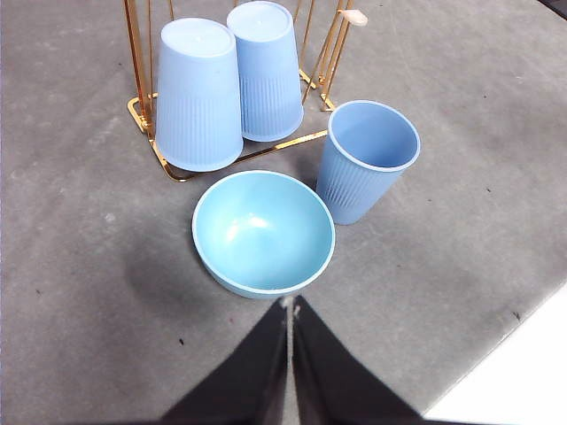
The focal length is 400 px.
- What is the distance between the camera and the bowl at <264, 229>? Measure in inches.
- Roughly 15.3 in.
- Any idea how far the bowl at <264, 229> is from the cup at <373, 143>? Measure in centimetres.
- That's roughly 13.6 cm.
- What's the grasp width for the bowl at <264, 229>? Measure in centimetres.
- Just about 11.8 cm.
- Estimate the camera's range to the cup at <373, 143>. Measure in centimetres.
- Somewhere near 39.6 cm.
